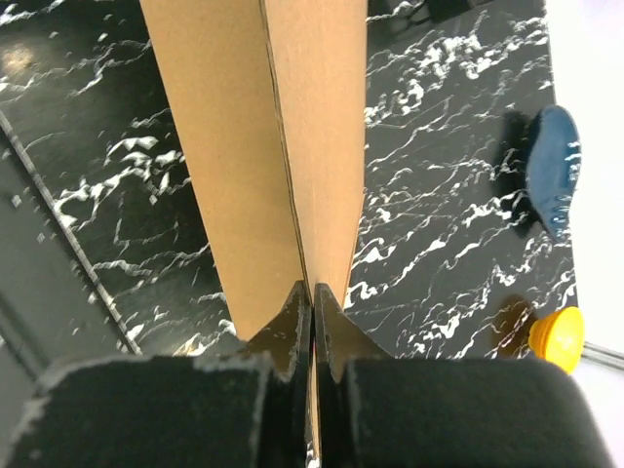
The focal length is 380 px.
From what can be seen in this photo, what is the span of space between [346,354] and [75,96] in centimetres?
28.7

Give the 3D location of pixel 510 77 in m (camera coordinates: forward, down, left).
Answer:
(0.545, -0.231, -0.280)

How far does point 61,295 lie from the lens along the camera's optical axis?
27.5cm

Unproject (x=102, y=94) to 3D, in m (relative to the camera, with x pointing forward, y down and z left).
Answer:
(0.277, -0.106, 0.156)

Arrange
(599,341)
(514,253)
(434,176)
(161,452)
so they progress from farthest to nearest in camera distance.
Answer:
(599,341) → (514,253) → (434,176) → (161,452)

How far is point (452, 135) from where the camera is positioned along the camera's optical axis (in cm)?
49.0

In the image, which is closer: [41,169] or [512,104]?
[41,169]

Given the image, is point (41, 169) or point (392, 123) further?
point (392, 123)

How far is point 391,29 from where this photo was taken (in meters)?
0.416

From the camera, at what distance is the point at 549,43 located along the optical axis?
0.591m

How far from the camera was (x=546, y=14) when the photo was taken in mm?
577

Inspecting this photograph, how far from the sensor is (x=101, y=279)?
29.0 cm

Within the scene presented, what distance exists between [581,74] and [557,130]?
102mm

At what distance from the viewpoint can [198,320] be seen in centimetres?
33.5

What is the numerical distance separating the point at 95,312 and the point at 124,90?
0.170 metres

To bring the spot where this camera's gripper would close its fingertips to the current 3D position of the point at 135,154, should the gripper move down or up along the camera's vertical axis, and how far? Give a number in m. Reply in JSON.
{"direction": "up", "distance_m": 0.084}

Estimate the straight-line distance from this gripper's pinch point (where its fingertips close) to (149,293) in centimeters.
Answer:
21.1

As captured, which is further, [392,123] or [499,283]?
[499,283]

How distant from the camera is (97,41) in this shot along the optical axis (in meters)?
0.271

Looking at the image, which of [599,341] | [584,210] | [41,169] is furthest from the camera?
[599,341]

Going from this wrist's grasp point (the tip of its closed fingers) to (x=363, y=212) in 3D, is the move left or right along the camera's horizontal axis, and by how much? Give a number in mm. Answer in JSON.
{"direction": "right", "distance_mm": 54}

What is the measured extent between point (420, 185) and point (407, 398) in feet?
1.508

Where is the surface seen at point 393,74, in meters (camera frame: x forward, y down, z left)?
(0.425, -0.183, -0.087)

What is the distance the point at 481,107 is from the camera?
515 mm

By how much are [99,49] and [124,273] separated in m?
0.166

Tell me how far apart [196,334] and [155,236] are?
9.4 centimetres

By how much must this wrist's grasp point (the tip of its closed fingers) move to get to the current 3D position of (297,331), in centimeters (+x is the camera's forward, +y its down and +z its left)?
(-5.6, 0.3, 0.3)
